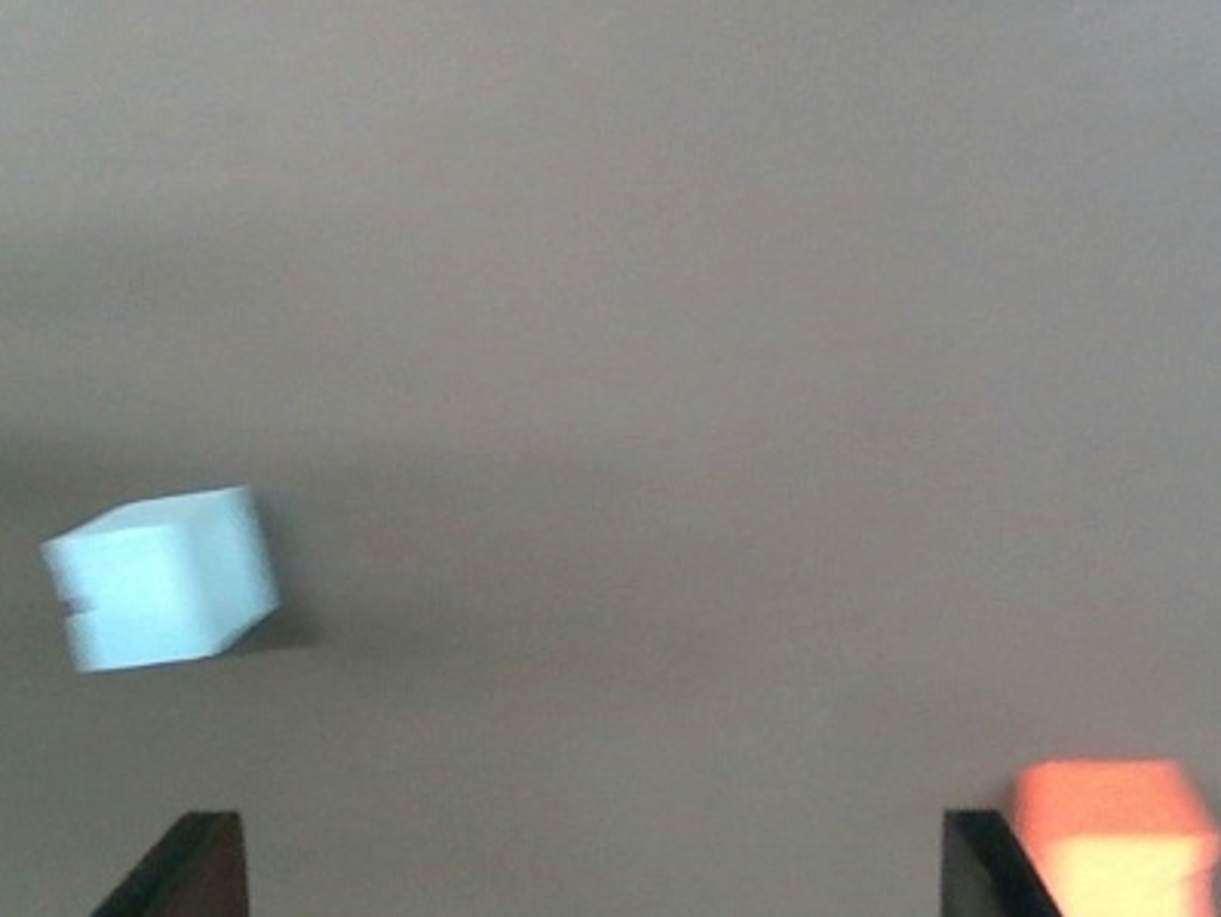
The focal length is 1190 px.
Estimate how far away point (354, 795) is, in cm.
59.7
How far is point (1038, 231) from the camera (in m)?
0.499
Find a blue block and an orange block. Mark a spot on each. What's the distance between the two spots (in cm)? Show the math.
Blue block: pixel (161, 581), depth: about 51.3 cm
Orange block: pixel (1121, 835), depth: about 50.5 cm
Difference across the image: about 42.7 cm
Depth difference = 51.3 - 50.5 = 0.8 cm
Straight-line distance = sqrt(difference across the image^2 + depth difference^2) = sqrt(42.7^2 + 0.8^2) = 42.7 cm
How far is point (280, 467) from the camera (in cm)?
56.1
